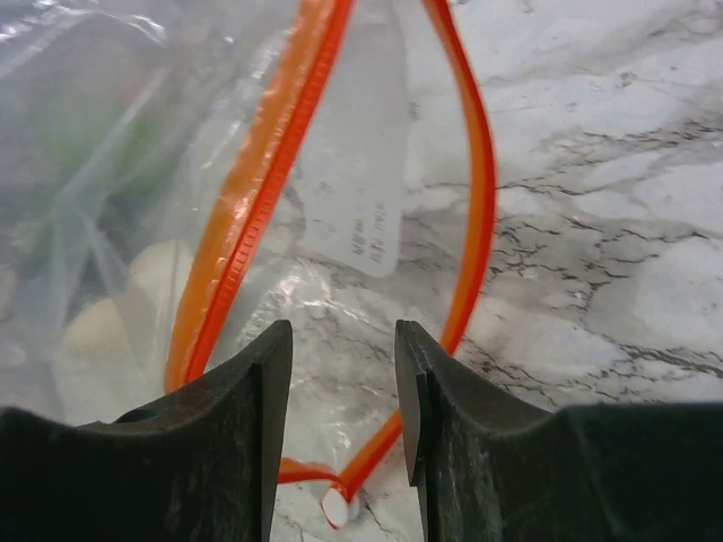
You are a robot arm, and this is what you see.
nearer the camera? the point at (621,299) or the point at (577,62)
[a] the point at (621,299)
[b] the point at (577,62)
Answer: a
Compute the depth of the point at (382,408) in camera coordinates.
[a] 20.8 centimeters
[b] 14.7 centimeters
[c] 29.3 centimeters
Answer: a
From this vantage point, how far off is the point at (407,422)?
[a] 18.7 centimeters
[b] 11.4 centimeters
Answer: b
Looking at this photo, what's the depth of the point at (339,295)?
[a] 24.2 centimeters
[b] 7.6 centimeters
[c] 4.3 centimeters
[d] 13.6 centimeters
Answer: a
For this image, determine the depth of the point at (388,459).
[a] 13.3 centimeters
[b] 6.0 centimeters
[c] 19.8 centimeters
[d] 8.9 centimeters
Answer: c
